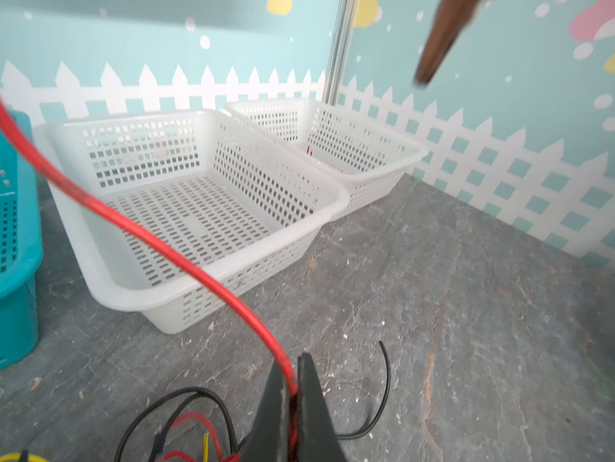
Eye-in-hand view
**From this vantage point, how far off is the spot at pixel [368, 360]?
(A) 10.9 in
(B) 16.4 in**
A

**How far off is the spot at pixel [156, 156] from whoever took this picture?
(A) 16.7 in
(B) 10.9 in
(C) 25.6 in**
A

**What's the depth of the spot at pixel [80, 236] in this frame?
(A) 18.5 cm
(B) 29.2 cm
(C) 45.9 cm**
A

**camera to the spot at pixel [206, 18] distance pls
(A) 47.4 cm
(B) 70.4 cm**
A

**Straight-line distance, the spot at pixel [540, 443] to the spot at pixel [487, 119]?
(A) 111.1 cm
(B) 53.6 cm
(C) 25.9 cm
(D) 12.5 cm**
B

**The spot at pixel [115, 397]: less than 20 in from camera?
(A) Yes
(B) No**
A

